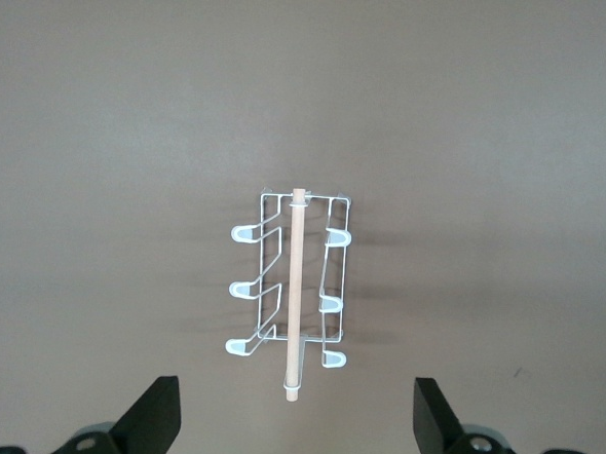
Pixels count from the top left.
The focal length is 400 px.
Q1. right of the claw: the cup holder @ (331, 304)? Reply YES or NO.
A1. YES

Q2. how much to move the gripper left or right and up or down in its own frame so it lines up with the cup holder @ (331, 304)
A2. 2.1 centimetres right; 2.9 centimetres down

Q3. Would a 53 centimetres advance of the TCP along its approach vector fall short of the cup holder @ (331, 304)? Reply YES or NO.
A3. NO

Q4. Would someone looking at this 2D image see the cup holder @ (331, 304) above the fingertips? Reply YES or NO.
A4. YES

